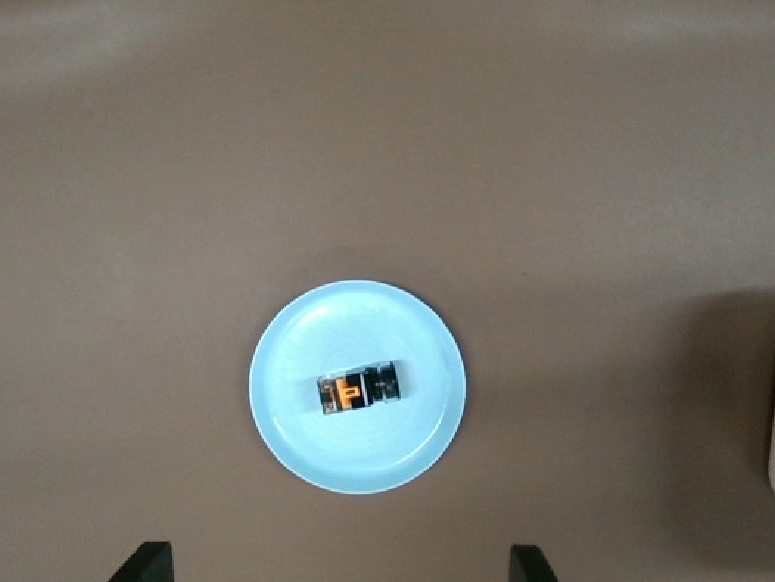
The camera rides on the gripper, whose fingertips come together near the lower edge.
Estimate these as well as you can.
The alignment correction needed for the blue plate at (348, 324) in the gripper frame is 0.015 m to the left and 0.063 m up.
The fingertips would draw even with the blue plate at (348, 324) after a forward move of 0.335 m.
